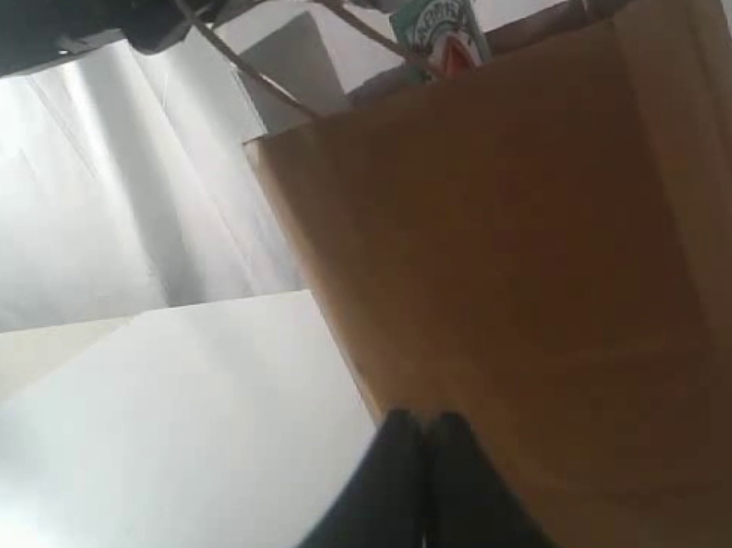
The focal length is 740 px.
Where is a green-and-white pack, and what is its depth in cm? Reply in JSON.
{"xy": [438, 21], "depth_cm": 30.4}
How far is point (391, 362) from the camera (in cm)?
36.0
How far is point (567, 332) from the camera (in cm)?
30.9
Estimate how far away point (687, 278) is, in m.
0.285
